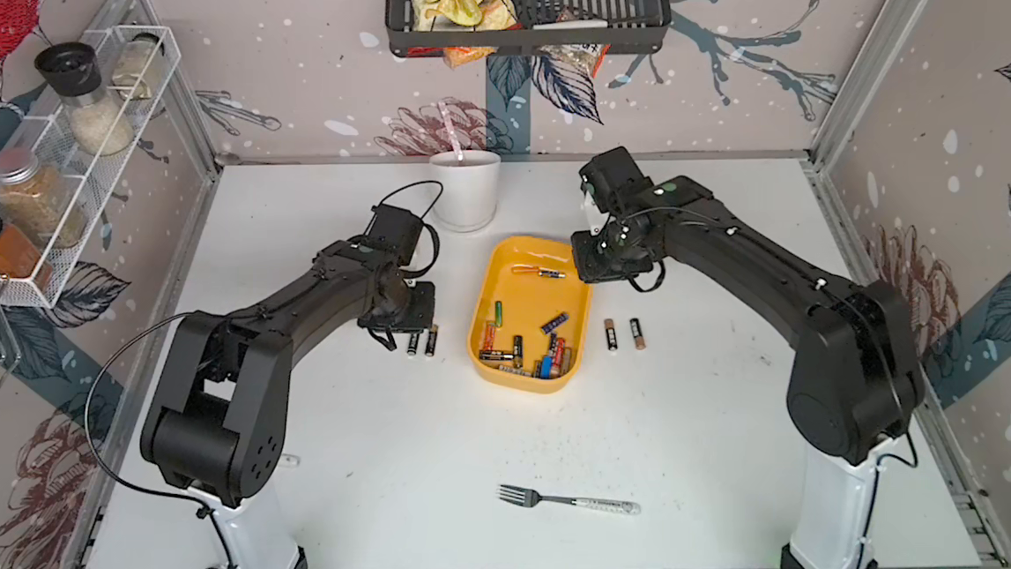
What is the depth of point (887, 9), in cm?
103.1
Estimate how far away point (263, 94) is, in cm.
117.9
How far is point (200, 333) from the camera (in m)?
0.504
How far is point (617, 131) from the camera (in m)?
1.248
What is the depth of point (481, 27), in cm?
89.0
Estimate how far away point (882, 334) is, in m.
0.540
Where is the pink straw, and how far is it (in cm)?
(453, 138), 110.0 cm
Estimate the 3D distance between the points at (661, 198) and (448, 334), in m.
0.446
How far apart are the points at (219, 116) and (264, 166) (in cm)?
12.3
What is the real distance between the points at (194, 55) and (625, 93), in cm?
77.0
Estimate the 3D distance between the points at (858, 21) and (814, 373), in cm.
83.0
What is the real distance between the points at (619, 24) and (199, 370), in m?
0.737
